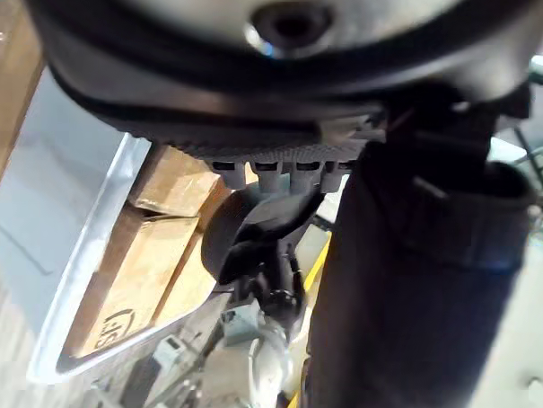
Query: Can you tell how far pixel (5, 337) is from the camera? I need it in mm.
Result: 935 mm.
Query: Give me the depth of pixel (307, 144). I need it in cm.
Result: 6 cm.
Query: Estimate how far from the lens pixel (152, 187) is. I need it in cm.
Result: 38 cm.
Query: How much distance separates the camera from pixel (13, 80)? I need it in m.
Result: 0.50 m.
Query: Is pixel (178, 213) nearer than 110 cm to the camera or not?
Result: Yep.
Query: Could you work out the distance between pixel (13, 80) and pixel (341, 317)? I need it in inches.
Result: 27 in.
